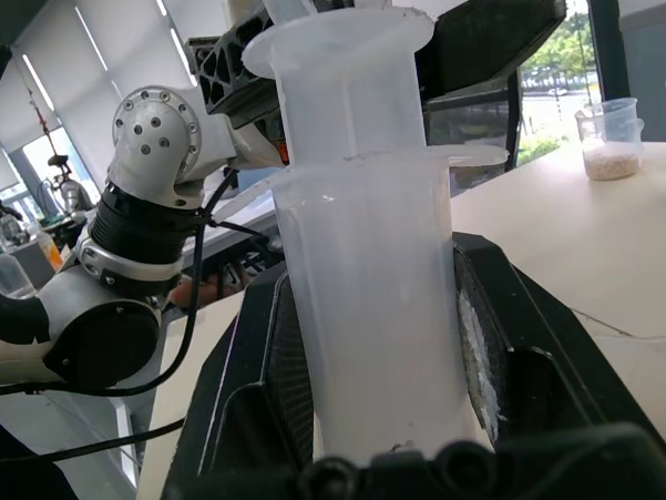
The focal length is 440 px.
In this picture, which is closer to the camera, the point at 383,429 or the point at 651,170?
the point at 383,429

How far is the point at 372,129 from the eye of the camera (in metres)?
0.080

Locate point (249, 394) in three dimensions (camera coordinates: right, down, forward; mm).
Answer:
(-12, 20, 62)

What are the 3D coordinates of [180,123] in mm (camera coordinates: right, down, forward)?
(-84, -69, 238)

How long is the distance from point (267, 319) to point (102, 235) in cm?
22.7

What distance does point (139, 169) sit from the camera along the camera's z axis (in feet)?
0.802

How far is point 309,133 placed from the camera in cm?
8.2

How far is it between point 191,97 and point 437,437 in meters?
0.215

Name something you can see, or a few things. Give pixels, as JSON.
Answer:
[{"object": "clear barrel", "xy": [372, 310]}]

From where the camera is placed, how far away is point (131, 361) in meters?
0.292

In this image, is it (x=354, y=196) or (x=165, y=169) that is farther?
(x=165, y=169)

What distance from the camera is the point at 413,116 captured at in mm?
83

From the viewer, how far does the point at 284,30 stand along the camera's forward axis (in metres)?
0.077

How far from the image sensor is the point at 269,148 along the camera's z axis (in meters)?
0.256

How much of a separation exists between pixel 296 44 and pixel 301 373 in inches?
2.34

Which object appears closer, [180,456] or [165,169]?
[180,456]

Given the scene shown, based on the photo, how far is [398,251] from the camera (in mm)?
75

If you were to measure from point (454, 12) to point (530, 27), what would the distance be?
0.024 m
